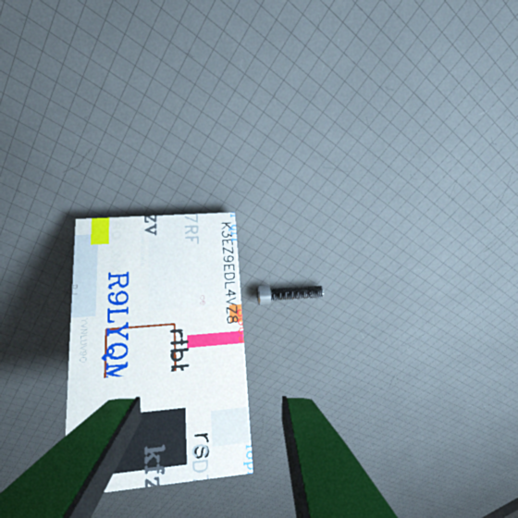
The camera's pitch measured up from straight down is 32 deg.
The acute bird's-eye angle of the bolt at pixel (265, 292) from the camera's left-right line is 1 deg.
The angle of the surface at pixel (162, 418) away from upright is 45 deg.
